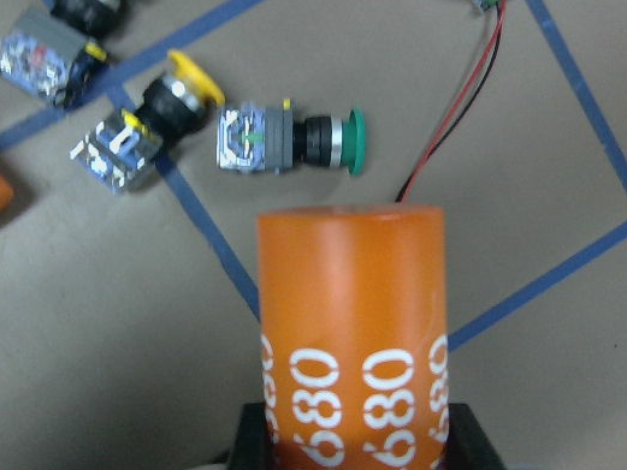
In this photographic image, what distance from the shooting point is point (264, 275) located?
5.05 inches

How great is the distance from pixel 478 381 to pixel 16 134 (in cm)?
30.6

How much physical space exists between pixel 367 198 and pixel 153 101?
0.433 feet

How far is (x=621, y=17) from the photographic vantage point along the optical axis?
0.346 meters

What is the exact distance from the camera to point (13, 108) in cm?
29.7

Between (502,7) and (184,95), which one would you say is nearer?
(184,95)

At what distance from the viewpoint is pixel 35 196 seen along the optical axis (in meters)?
0.302

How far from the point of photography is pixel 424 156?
33.2cm

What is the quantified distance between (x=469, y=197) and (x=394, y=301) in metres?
0.239

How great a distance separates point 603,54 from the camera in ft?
1.137

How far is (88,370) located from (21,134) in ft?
0.443

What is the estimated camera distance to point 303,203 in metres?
0.325

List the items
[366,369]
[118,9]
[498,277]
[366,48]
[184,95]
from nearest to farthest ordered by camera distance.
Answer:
1. [366,369]
2. [184,95]
3. [118,9]
4. [366,48]
5. [498,277]

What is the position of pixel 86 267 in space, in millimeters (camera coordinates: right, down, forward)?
(-126, 18, 308)

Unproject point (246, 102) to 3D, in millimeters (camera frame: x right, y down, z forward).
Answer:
(-38, -75, 315)

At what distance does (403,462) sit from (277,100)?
23.6 cm

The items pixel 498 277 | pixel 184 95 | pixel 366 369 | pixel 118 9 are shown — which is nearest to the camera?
pixel 366 369

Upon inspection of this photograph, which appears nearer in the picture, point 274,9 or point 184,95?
point 184,95

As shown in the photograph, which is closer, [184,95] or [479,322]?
[184,95]

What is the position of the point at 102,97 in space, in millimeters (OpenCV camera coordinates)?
(-115, -75, 304)

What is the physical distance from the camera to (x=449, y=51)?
33.2cm

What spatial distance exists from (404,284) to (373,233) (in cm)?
1.3

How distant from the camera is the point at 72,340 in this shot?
0.310m
